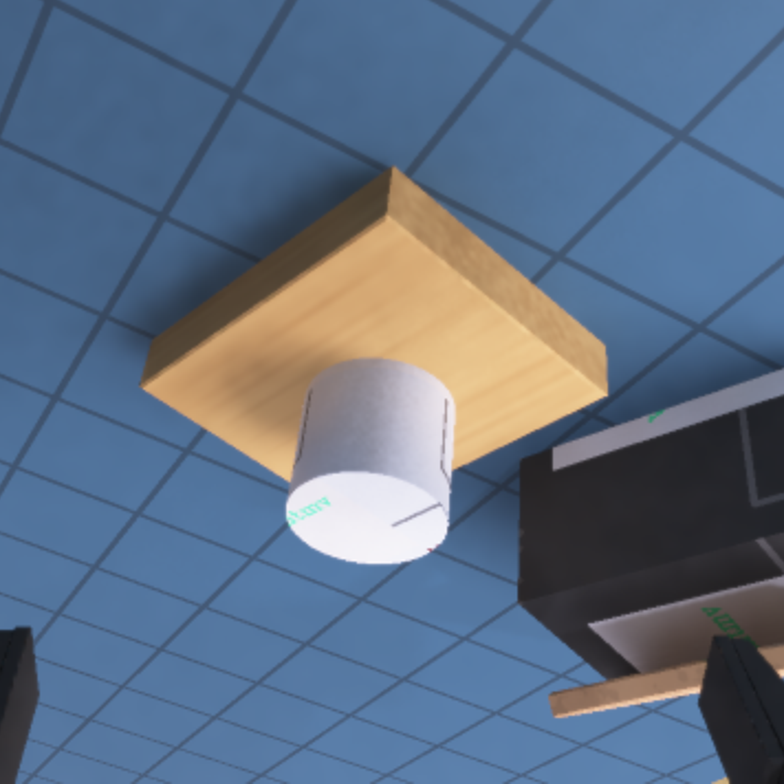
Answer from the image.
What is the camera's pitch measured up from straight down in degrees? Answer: 50
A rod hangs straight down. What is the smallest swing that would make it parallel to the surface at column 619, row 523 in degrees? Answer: 0
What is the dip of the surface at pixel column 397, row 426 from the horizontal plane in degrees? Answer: 90
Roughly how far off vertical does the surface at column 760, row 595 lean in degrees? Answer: 90
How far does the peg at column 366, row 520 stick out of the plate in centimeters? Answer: 2
